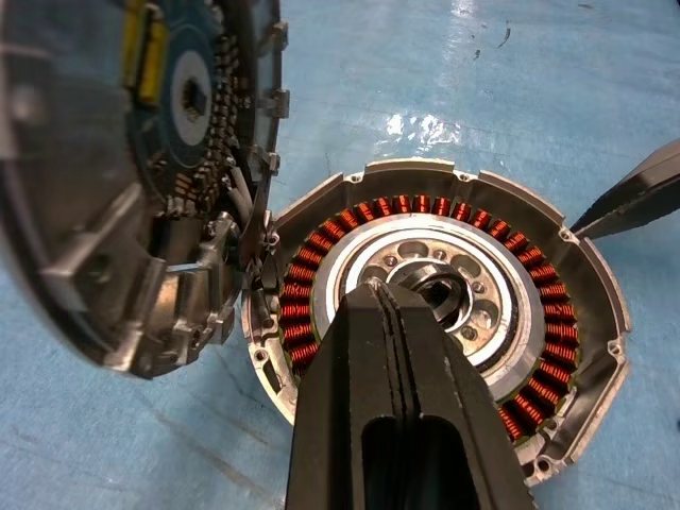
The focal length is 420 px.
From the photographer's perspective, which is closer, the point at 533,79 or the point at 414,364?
the point at 414,364

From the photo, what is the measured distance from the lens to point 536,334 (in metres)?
0.110

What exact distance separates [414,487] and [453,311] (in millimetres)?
60

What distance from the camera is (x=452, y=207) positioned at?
140mm

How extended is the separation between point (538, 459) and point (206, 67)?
111 millimetres

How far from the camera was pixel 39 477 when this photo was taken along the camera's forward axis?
11.0 centimetres

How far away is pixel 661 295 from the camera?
14.2 centimetres

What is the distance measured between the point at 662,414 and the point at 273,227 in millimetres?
125

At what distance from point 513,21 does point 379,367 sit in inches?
11.06

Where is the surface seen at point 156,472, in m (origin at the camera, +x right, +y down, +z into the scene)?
(-0.049, 0.057, 0.111)

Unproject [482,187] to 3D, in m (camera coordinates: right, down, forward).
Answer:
(0.046, -0.023, 0.134)

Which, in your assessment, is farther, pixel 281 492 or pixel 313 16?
pixel 313 16

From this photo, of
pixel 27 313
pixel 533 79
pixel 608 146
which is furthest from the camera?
pixel 533 79

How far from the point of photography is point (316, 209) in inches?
5.27

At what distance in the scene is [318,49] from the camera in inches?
9.80

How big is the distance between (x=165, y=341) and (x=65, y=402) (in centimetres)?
8.2

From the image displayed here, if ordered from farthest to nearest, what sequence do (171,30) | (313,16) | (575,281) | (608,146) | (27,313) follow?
(313,16)
(608,146)
(27,313)
(575,281)
(171,30)

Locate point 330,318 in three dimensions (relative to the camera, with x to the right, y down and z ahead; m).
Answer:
(-0.002, 0.016, 0.112)

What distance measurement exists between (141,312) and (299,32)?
25.1 centimetres

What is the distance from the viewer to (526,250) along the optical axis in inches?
5.00

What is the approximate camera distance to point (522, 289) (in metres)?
0.116

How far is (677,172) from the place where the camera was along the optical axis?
128mm

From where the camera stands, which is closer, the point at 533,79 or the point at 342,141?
the point at 342,141
